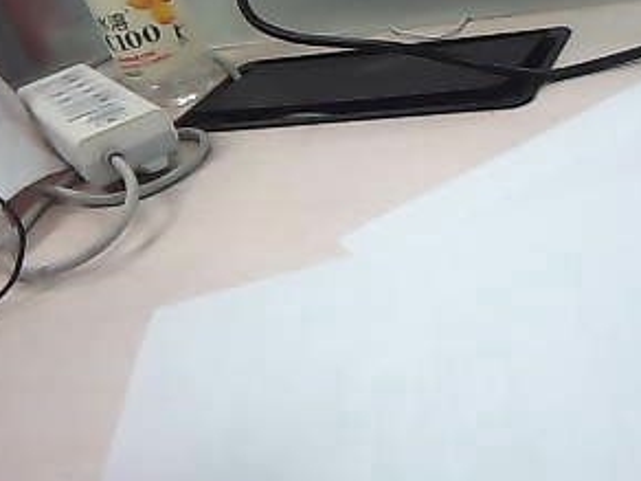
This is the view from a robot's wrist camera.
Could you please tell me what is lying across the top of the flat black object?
A black cable is lying across the top of the flat black object.
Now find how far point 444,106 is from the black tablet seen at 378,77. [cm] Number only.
7.6
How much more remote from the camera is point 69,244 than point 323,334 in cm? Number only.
16.4
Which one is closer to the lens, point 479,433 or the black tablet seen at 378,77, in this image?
point 479,433
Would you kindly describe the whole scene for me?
The photo shows a pale pinkish tabletop with white paper covering much of the foreground. Towards the back there is a flat black object shaped like a tray or tablet, along with a black cable. On the left are a white power adapter with a grey cord and a bottle with a printed label.
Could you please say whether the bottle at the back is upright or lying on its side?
The bottle is standing upright.
